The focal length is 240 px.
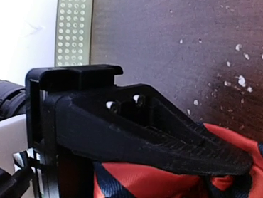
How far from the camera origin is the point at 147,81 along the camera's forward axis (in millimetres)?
208

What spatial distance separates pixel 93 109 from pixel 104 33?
31.8 centimetres

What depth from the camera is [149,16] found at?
200mm

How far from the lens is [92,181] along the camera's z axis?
0.403 ft

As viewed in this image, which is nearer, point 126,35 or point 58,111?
point 58,111

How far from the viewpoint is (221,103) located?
0.114m

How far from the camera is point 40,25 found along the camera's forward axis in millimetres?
684

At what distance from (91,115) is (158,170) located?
3.3cm

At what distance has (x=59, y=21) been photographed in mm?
501

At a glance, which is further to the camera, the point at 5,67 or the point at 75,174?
the point at 5,67

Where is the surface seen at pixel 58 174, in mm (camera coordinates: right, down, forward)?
(-33, 35, 103)

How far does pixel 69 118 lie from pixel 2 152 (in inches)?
1.60

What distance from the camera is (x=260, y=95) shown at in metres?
0.089

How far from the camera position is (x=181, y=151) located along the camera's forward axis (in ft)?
0.288

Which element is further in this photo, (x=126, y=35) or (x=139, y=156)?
(x=126, y=35)

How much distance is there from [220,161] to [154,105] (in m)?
0.052

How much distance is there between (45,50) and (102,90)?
66.0 cm

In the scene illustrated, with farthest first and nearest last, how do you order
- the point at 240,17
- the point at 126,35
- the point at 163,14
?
1. the point at 126,35
2. the point at 163,14
3. the point at 240,17

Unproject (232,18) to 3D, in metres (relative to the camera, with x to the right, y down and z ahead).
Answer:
(0.048, -0.037, 0.102)

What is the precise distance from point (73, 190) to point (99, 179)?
0.95 inches

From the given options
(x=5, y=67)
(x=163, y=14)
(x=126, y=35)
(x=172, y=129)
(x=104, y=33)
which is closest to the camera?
(x=172, y=129)

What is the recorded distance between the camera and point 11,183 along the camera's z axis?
0.251 ft

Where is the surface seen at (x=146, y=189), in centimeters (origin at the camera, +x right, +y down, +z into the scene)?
(0.5, 3.5, 8.8)
